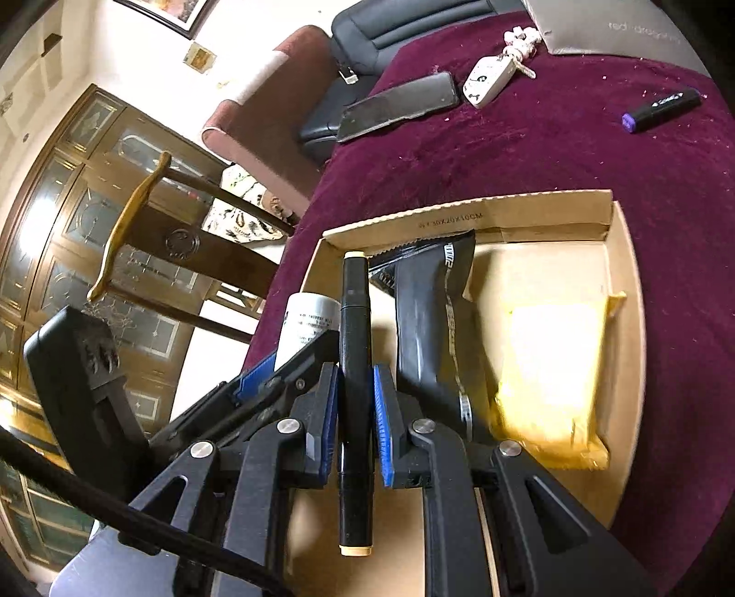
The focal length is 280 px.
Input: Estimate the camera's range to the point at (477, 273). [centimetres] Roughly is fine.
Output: approximately 16 cm
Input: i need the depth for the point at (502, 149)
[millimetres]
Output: approximately 173 mm
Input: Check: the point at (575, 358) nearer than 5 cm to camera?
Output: no
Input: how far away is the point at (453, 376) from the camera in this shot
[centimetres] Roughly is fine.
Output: approximately 11 cm
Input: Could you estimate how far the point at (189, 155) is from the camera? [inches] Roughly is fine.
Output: approximately 92 in
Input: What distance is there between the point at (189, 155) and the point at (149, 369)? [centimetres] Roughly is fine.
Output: approximately 224 cm
